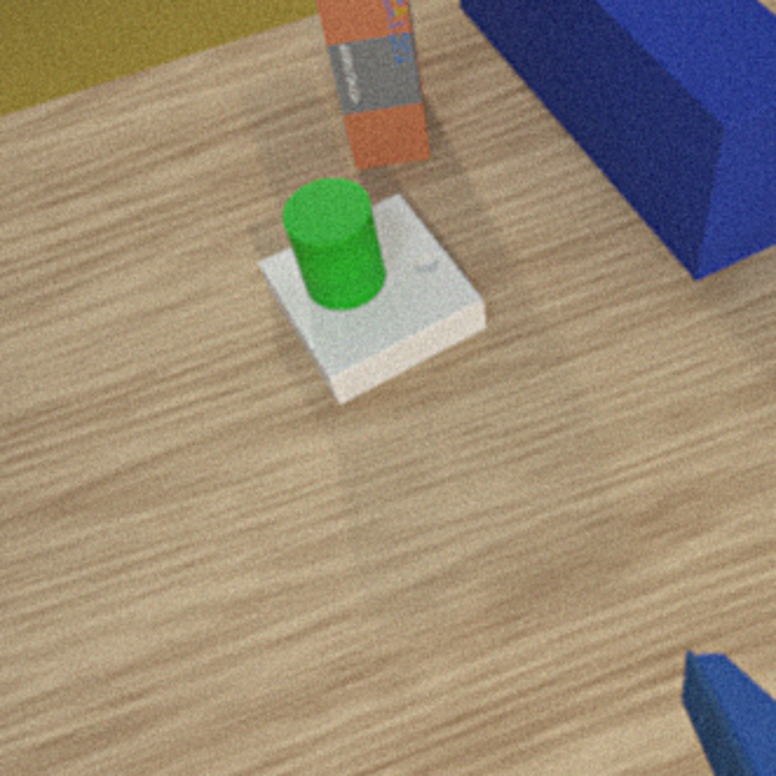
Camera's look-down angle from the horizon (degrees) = 56
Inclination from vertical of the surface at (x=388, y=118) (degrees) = 0
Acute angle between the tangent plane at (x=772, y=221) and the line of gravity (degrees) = 0
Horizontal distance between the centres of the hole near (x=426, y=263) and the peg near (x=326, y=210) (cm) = 4
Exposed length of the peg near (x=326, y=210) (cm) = 5
